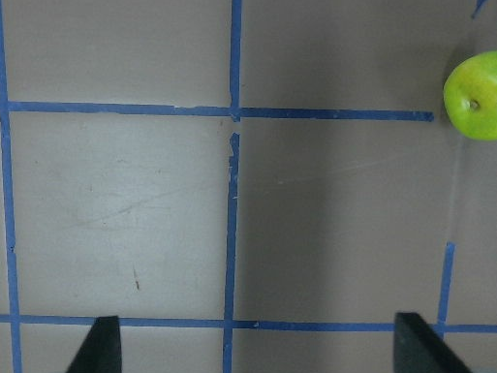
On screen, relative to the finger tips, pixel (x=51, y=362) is lower.
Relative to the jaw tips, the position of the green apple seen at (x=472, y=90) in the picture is higher.
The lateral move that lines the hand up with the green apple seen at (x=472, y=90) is 21.5 cm right.
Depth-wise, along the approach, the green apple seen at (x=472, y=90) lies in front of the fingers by 26.2 cm.
